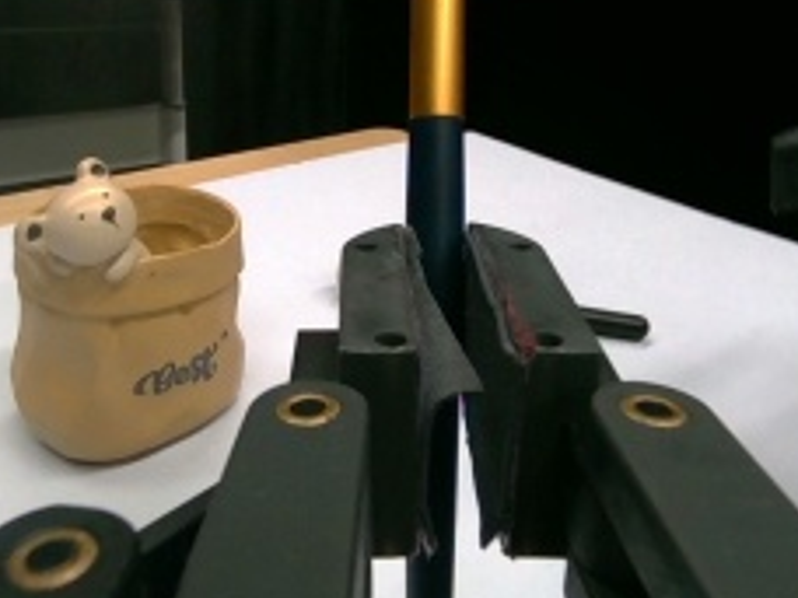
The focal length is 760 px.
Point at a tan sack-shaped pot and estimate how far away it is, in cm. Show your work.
Position in the image: (127, 365)
Endpoints: (22, 309), (236, 309)
Apparent size = 236 - 22 = 214 px
Physical size ≈ 7.1 cm
Distance = focal length · physical size / apparent size = 760 · 7.1 / 214 = 25.2 cm
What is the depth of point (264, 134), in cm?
236.9
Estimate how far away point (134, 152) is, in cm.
187.2
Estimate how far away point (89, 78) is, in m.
1.767
